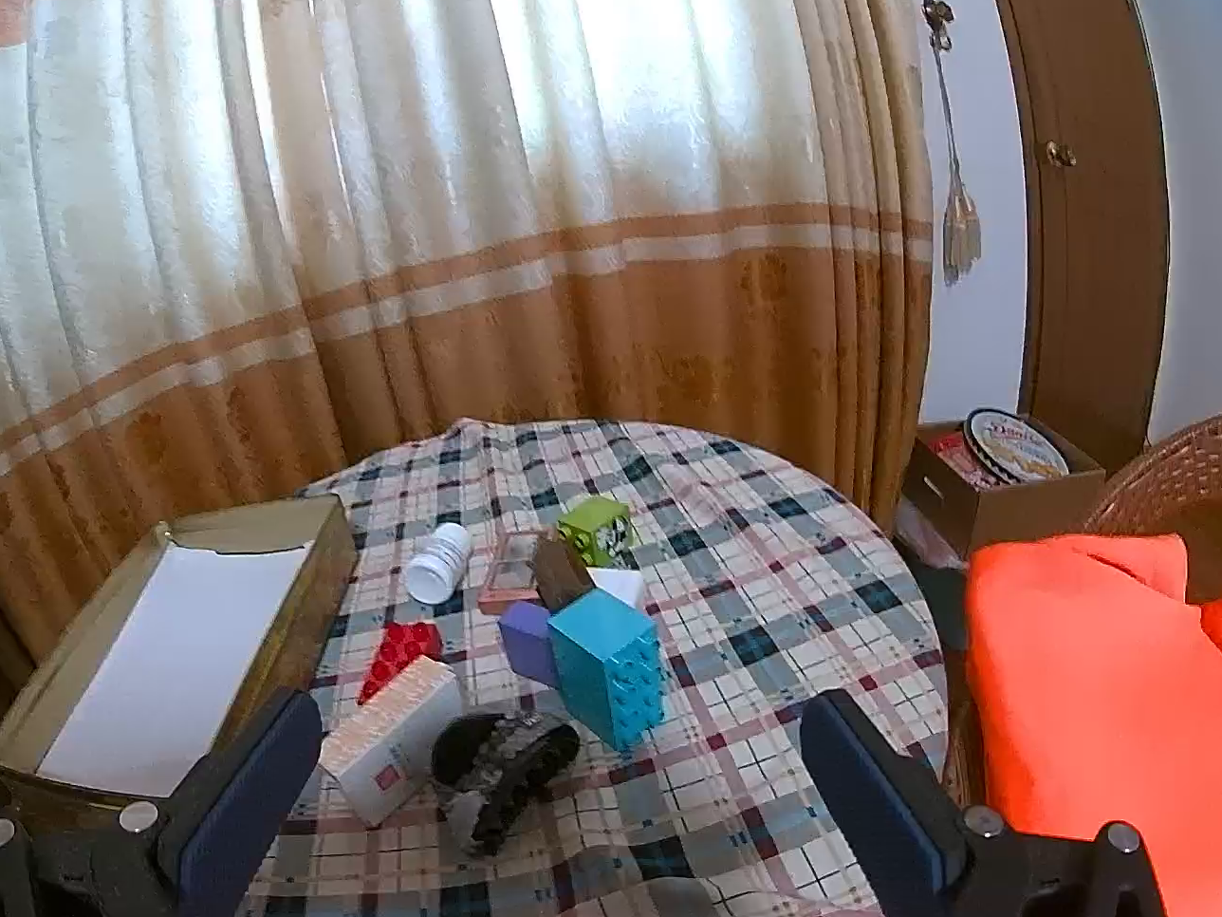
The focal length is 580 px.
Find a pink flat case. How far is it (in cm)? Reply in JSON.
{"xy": [517, 566], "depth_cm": 37.5}
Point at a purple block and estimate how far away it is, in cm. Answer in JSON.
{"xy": [527, 635], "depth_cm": 28.8}
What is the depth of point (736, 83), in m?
0.623
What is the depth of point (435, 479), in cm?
52.6
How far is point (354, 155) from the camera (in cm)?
56.9
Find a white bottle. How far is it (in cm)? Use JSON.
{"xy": [438, 566], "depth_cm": 36.4}
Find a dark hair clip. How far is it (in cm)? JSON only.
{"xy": [502, 759], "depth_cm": 23.5}
